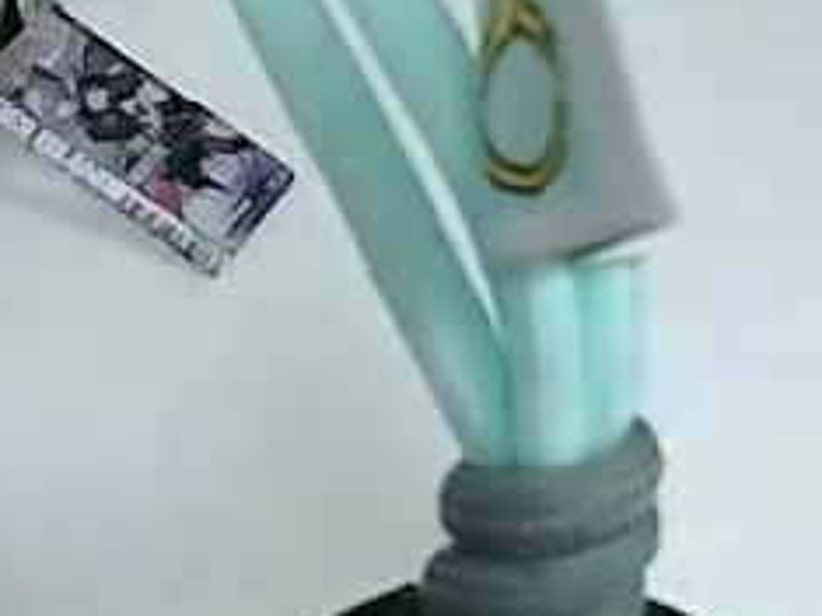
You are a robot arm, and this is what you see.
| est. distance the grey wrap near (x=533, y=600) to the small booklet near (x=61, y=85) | 451 mm |
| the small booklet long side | 104 mm |
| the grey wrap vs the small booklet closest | the grey wrap |
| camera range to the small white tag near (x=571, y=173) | 117 mm |
